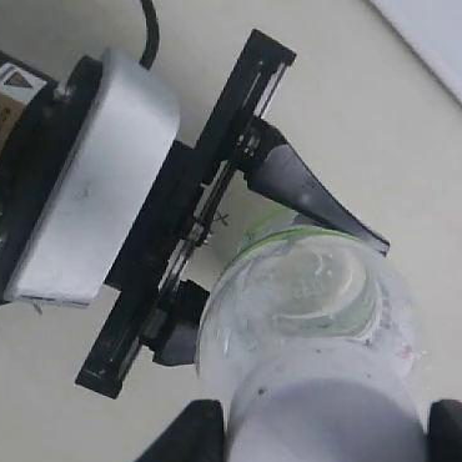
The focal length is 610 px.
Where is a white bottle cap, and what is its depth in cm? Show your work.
Location: (326, 433)
Opposite edges: (229, 452), (425, 452)
Apparent span = 425 − 229 = 196 px
Physical span ≈ 3.4 cm
Distance = focal length × physical span / apparent span = 610 × 3.4 / 196 = 10.6 cm
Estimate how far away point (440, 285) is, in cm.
35.6
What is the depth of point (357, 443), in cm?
9.7
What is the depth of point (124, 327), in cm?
25.8
